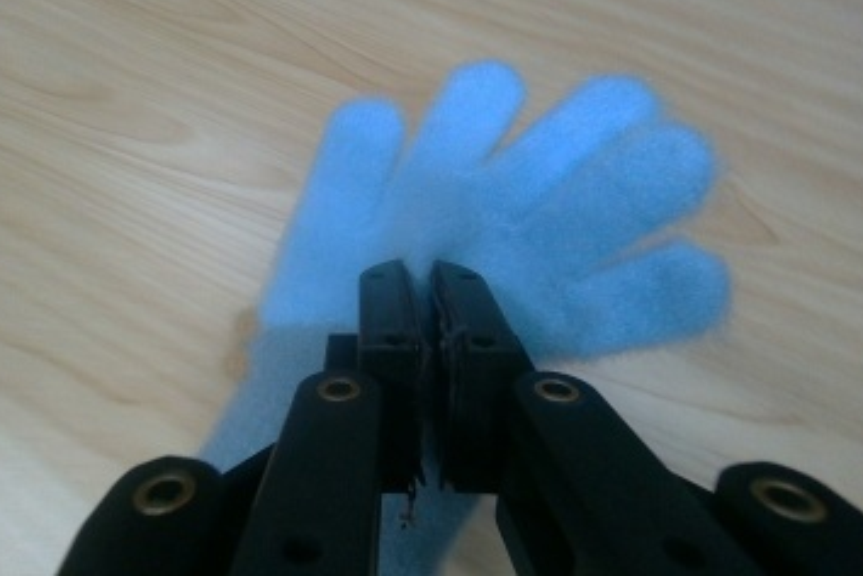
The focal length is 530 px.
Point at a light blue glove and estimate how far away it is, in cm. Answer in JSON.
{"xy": [533, 210], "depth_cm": 18.2}
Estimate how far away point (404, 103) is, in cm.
21.2
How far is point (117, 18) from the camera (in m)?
0.234
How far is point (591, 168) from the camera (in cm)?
19.0
